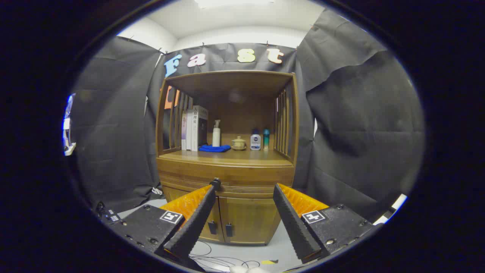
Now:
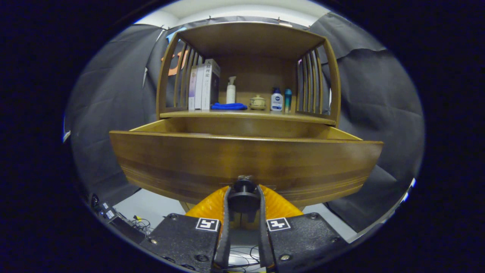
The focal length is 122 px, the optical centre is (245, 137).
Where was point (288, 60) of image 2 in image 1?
[268, 99]
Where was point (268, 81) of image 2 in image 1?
[250, 120]
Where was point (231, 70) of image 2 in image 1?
[217, 111]
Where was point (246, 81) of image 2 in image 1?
[230, 121]
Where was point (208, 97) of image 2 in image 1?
[196, 141]
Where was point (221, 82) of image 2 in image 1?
[209, 124]
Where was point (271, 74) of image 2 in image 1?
[251, 114]
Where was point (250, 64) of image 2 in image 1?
[233, 106]
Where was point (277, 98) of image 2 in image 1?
[255, 139]
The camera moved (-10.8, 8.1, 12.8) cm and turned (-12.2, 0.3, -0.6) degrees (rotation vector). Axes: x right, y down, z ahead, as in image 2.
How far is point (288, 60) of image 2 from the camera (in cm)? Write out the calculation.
Match in image 1: (268, 99)
Lens distortion: too large to triangulate
Estimated depth ≈ 52.9 cm
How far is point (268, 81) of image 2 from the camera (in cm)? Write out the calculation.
Match in image 1: (250, 120)
Lens distortion: too large to triangulate
Estimated depth ≈ 59.3 cm
